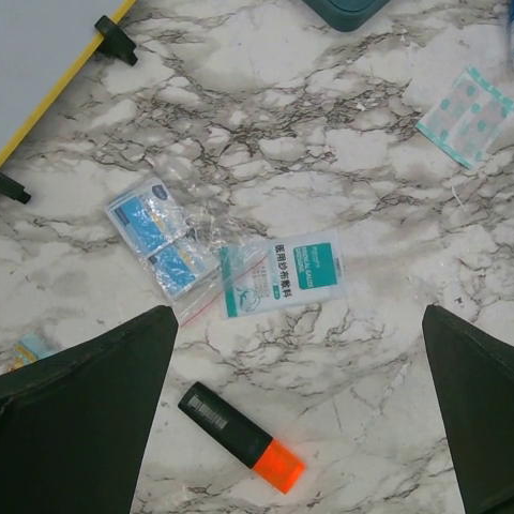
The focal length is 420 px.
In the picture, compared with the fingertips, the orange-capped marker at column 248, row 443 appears lower.
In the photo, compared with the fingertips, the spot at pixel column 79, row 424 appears lower.
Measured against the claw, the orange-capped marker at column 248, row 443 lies left.
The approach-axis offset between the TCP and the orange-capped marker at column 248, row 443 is 0.015 m.
